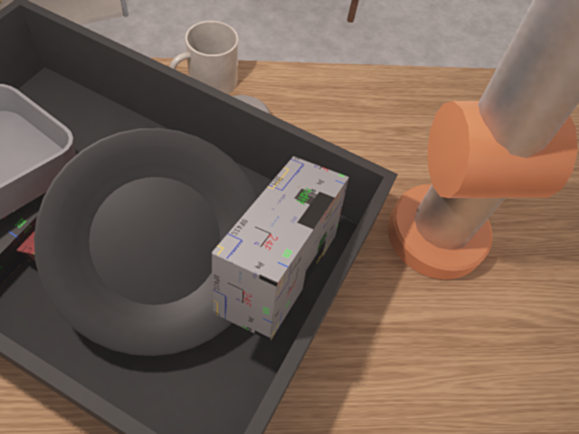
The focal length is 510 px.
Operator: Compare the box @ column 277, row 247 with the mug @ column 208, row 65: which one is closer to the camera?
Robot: box
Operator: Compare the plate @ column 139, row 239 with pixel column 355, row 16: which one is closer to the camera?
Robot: plate @ column 139, row 239
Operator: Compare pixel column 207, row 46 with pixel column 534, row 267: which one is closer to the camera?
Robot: pixel column 534, row 267
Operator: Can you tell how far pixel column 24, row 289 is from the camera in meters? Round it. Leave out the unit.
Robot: 0.62
